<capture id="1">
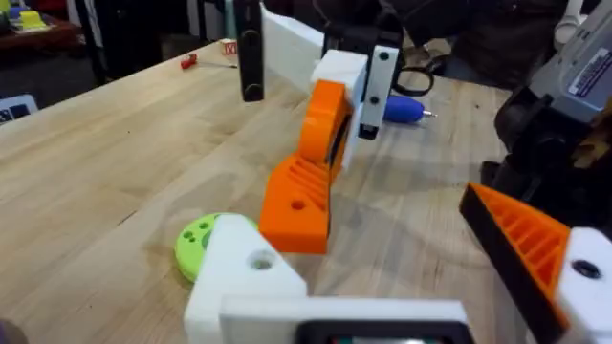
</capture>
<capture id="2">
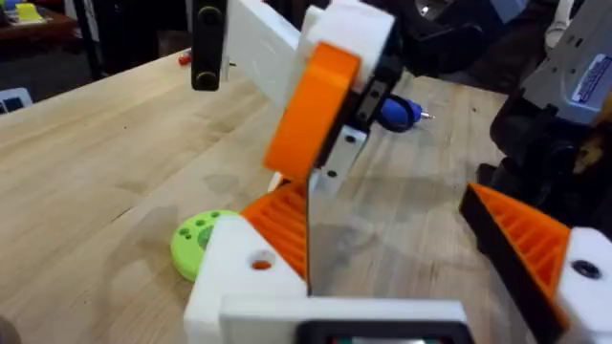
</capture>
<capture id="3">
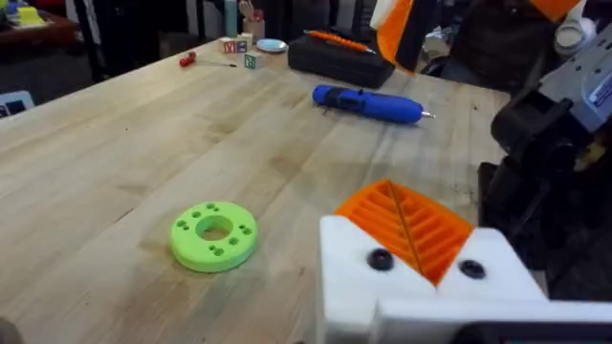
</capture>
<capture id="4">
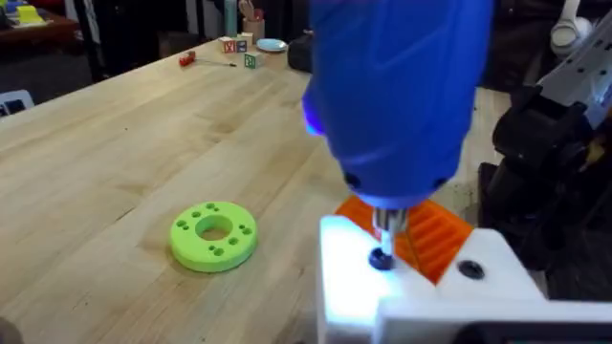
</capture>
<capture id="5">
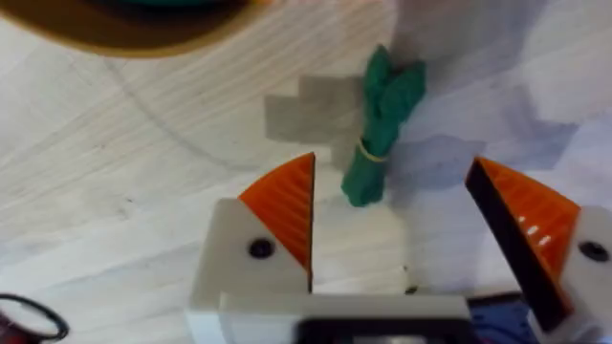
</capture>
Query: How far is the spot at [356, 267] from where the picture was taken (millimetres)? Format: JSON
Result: {"result_mm": 285}
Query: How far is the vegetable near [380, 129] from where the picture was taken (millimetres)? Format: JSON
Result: {"result_mm": 194}
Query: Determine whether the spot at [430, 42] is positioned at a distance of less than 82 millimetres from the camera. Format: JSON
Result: {"result": false}
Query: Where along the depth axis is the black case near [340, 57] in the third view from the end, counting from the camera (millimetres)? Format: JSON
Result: {"result_mm": 771}
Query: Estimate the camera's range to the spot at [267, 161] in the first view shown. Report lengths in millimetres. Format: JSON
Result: {"result_mm": 515}
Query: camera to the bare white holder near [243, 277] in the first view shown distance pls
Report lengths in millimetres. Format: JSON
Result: {"result_mm": 103}
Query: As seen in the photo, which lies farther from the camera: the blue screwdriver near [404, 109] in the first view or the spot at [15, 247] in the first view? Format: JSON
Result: {"result": "blue screwdriver near [404, 109] in the first view"}
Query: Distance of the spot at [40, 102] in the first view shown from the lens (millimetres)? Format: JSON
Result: {"result_mm": 2486}
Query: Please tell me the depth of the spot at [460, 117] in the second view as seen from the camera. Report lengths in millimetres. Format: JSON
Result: {"result_mm": 713}
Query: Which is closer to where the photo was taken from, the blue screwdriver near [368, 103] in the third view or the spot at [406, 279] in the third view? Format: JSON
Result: {"result": "spot at [406, 279] in the third view"}
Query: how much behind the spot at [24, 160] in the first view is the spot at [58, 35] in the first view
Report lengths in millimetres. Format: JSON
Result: {"result_mm": 852}
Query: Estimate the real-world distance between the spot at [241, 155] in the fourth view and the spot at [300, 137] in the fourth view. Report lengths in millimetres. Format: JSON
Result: {"result_mm": 111}
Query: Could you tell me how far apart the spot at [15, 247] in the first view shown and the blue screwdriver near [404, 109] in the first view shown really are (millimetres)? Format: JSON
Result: {"result_mm": 576}
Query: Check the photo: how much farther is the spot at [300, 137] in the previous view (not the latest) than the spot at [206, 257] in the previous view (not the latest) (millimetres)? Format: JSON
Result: {"result_mm": 243}
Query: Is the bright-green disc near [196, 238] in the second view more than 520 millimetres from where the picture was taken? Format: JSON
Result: {"result": false}
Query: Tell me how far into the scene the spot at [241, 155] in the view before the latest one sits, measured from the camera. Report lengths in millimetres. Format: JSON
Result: {"result_mm": 518}
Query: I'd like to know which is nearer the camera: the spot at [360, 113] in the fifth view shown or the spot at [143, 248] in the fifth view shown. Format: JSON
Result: {"result": "spot at [360, 113] in the fifth view shown"}
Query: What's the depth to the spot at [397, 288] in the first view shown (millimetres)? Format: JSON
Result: {"result_mm": 349}
